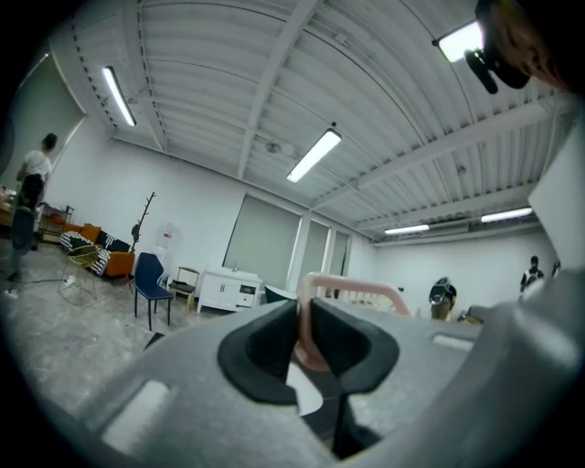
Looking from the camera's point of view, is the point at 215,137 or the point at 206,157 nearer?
the point at 215,137

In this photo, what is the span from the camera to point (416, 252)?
3551mm

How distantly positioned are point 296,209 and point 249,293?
2294 millimetres

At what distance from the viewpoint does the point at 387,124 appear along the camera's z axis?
1.205 metres

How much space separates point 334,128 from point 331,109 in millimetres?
259

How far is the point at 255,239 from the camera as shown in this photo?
9.947 ft

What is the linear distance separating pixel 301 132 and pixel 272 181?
58.84 inches

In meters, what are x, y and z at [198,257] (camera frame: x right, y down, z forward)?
(-1.969, 0.522, 2.355)

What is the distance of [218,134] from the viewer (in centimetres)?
179.4

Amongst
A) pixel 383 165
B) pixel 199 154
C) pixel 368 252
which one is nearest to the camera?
pixel 383 165

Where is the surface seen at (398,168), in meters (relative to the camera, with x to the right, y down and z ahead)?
(1.369, -0.853, 1.553)

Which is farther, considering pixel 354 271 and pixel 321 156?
pixel 354 271

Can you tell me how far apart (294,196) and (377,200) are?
6.203 feet

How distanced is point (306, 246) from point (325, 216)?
1.090 meters

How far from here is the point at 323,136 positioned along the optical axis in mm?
1309

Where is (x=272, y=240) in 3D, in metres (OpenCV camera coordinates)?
(-0.611, 0.236, 3.226)

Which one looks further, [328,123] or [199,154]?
[199,154]

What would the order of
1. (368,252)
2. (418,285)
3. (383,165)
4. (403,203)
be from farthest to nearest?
(368,252), (418,285), (403,203), (383,165)

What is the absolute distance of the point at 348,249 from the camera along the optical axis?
13.957 ft

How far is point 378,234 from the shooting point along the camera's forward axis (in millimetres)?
4573

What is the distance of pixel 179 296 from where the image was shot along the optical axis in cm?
200.4

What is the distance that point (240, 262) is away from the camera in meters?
2.804

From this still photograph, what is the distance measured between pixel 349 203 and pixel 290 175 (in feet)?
5.780
